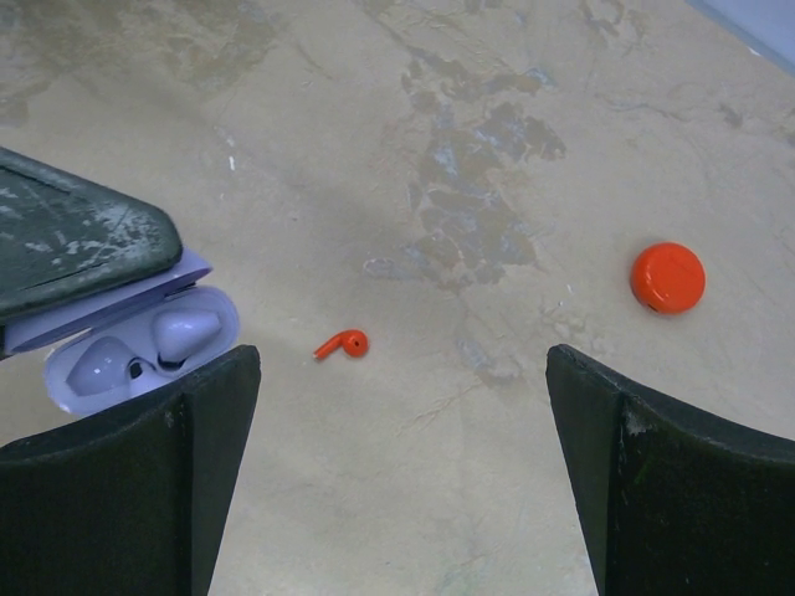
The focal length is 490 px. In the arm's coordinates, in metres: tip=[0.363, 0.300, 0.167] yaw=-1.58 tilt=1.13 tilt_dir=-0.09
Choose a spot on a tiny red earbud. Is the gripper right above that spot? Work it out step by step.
Tiny red earbud: at (352, 340)
Spot straight below the gripper: (365, 387)
Offset right in the image ≈ -0.009 m
Offset up in the image ≈ 0.026 m
Image right, in the arm's axes = (cos(yaw), sin(yaw)) = (cos(-1.58), sin(-1.58)) = (-0.009, -1.000)
Image up, in the arm's axes = (-sin(yaw), cos(yaw)) = (1.000, -0.009)
Move = offset right · image right + offset up · image up = -0.009 · (-0.009, -1.000) + 0.026 · (1.000, -0.009) = (0.026, 0.009) m
Goal = tip + move = (0.363, 0.300) + (0.026, 0.009) = (0.389, 0.309) m
Distance to move = √(0.026² + 0.009²) = 0.028 m
Lined up (within 0.02 m)? 0.028 ≥ 0.02, so no
